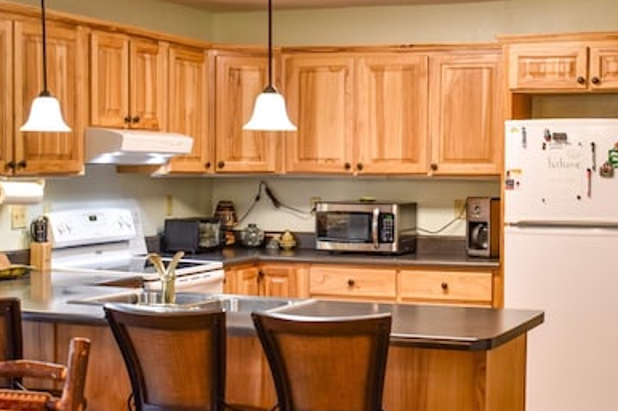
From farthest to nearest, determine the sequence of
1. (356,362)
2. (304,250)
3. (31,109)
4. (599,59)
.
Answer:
(304,250) → (599,59) → (31,109) → (356,362)

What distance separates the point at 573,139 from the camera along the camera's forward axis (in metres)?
5.63

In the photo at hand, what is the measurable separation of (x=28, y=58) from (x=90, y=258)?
126cm

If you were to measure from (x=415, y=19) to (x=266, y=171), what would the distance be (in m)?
1.22

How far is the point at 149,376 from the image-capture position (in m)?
3.59

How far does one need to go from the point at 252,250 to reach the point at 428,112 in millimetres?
1400

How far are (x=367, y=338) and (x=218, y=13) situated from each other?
4.08m

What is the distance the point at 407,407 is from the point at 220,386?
622 millimetres

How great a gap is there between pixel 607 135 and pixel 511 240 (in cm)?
71

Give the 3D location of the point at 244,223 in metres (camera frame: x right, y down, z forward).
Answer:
(-0.40, 0.11, 7.15)

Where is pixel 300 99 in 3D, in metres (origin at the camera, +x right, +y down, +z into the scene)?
(-0.05, -0.60, 6.55)

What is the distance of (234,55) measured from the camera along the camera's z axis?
651cm

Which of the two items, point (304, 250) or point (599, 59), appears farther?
point (304, 250)

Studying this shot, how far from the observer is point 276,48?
21.7 feet

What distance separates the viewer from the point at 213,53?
648 cm

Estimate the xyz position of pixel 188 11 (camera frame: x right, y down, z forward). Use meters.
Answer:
(-0.71, -1.14, 6.83)

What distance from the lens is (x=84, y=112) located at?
5471mm

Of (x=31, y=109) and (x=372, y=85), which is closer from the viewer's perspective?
(x=31, y=109)

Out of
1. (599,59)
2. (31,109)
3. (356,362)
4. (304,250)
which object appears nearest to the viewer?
(356,362)

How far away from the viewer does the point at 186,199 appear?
23.0 feet

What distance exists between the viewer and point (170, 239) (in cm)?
664

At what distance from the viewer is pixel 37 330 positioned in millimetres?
4205

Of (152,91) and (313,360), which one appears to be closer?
(313,360)
